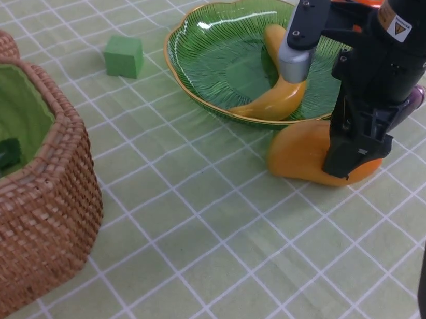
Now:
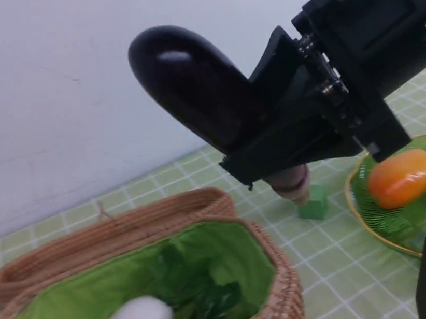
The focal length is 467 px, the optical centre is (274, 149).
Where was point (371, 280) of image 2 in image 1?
[183, 143]
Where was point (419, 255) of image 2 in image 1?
[236, 118]
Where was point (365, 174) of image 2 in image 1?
[188, 32]
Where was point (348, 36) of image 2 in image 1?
moved
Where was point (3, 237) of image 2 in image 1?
out of view
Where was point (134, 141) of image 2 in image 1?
out of view
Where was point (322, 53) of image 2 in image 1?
moved
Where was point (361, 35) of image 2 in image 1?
moved
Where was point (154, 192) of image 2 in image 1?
out of view
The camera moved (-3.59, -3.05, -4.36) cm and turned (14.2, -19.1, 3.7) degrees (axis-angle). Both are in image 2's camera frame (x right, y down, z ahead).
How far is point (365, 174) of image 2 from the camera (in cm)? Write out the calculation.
Match in image 1: (188, 32)
Lens distortion: small
With the camera's turn undone = (188, 32) rotated by (-14.2, 19.1, -3.7) degrees = (343, 152)
Parallax in x = 343 - 365 = -22 px
Pixels from centre = 343 - 274 = 69 px
Depth = (focal length * move right - pixels from centre * move ahead) / parallax = (467 * (-3.59) - 69 * (-4.36)) / (-22) = (-1676.53 - (-300.84)) / (-22) = -1375.69 / (-22) = 62.5 cm
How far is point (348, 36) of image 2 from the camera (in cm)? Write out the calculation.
Match in image 1: it moved, so can't triangulate
Depth by eye: about 24.3 cm
